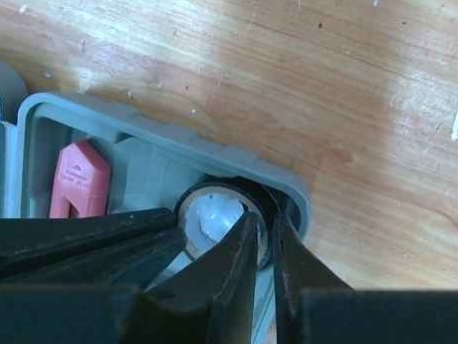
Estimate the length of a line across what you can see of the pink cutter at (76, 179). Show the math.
True span ≈ 2.4 cm
Edge pixels: (53, 177), (109, 184)
Span in the image = sqrt((109 - 53)^2 + (184 - 177)^2) = 56 px
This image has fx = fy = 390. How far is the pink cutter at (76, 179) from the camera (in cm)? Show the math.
Depth = focal length * true span / span in the image = 390 * 2.4 / 56 = 16.7 cm
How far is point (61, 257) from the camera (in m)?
0.11
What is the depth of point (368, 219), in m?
0.16
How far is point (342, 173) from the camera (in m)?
0.16
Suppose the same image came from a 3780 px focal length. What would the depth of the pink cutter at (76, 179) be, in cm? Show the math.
Depth = focal length * true span / span in the image = 3780 * 2.4 / 56 = 162.0 cm
